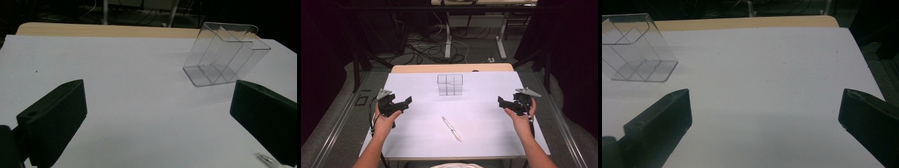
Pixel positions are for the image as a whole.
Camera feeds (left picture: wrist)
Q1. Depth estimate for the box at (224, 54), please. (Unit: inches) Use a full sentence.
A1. Along the camera's viewing axis, the box at (224, 54) is 10 in out.

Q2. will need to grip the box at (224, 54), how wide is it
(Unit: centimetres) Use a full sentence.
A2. For the box at (224, 54), the width is 14 cm.

